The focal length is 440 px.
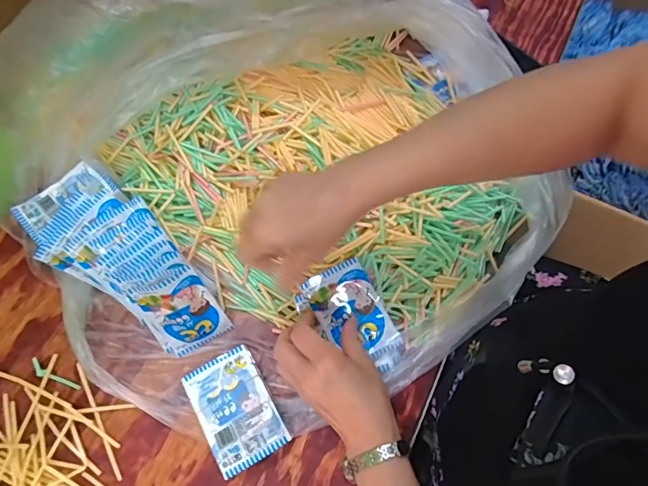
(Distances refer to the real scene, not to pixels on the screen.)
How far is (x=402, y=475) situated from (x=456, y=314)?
0.528ft

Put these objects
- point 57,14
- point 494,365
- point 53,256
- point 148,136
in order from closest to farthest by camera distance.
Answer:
point 494,365
point 57,14
point 53,256
point 148,136

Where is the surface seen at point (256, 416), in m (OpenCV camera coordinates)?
(-0.064, 0.166, 0.423)

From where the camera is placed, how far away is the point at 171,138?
1.658 feet

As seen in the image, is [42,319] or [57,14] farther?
[42,319]

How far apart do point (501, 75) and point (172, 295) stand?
41.2cm

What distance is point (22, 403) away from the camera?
0.456 m

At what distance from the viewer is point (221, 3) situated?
0.417m

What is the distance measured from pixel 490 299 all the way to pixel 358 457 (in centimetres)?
20.0

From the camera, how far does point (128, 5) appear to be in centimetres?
40.4

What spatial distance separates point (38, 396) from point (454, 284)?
17.54 inches

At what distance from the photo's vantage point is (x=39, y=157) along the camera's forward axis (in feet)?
1.633

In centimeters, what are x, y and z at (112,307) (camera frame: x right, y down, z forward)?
(-23.2, 7.1, 48.8)

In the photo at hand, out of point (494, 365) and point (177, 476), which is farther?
point (177, 476)

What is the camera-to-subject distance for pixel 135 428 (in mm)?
448

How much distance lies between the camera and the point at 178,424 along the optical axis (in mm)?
431

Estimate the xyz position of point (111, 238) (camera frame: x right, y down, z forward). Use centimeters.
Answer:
(-22.3, -0.4, 46.8)

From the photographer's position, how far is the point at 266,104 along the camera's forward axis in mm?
515

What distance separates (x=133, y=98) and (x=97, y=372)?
27.7 centimetres

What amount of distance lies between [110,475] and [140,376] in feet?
0.307

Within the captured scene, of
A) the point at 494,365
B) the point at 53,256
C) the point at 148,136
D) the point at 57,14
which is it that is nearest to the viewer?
the point at 494,365

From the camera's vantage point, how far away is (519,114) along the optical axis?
31.3 centimetres

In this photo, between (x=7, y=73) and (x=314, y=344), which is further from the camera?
(x=7, y=73)
